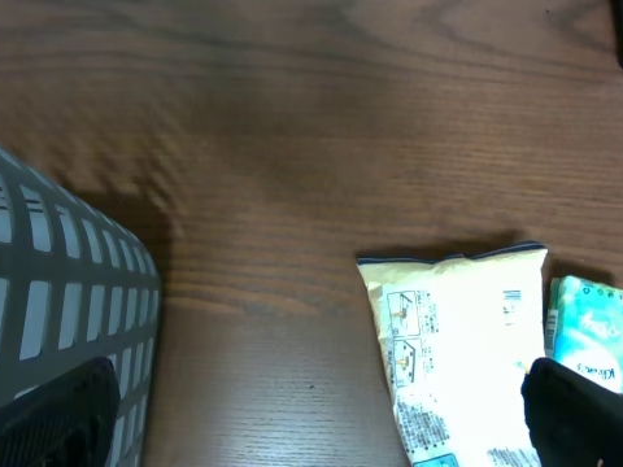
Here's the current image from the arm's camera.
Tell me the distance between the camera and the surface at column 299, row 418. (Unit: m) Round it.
0.31
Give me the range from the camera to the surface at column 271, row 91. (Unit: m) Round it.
0.35
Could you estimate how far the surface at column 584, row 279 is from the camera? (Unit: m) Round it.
0.30
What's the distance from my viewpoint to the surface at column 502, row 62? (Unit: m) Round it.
0.35
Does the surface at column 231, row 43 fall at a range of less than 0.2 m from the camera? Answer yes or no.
no
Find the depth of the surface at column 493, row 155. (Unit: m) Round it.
0.34
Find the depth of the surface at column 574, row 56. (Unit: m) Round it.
0.35
